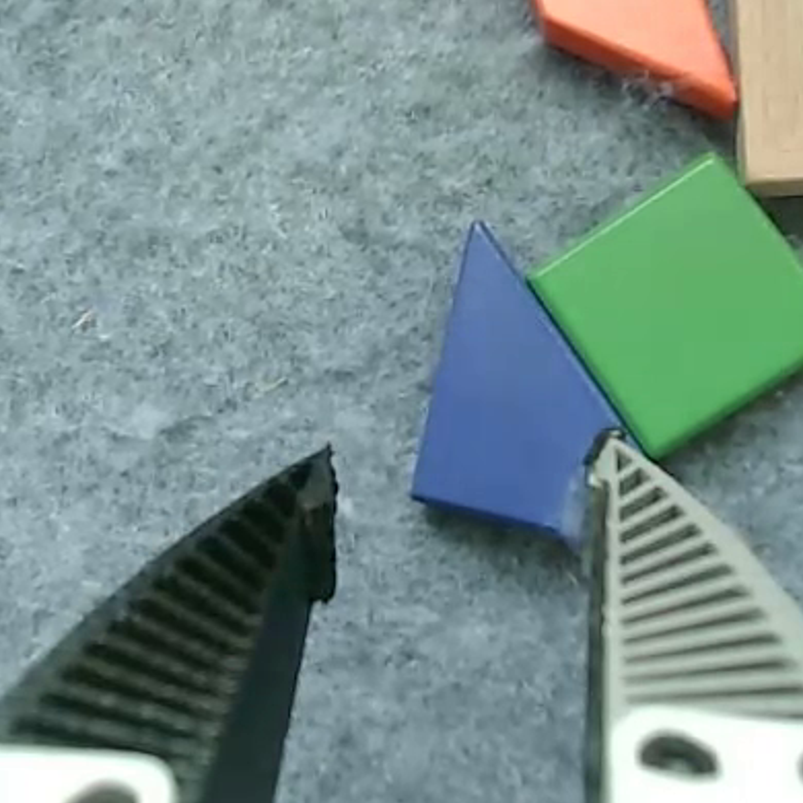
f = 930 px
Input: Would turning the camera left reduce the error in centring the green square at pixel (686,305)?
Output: No.
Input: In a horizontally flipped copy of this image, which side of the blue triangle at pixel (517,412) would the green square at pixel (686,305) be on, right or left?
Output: Left.
